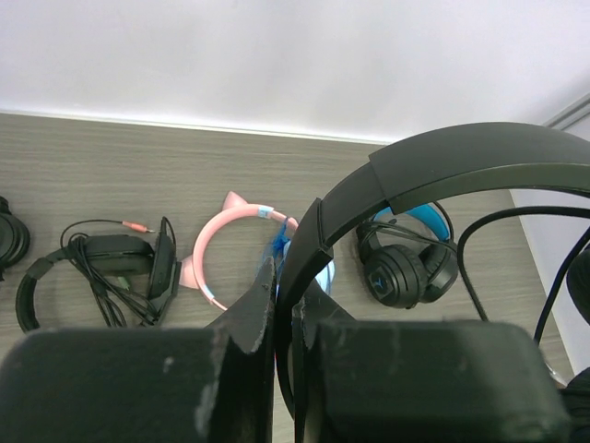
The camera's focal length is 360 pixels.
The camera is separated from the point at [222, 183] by 59.9 centimetres.
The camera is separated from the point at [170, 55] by 49.2 centimetres.
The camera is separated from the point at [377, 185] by 8.4 centimetres.
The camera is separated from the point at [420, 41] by 52.0 centimetres.
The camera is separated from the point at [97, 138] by 56.1 centimetres.
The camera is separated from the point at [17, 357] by 3.3 centimetres.
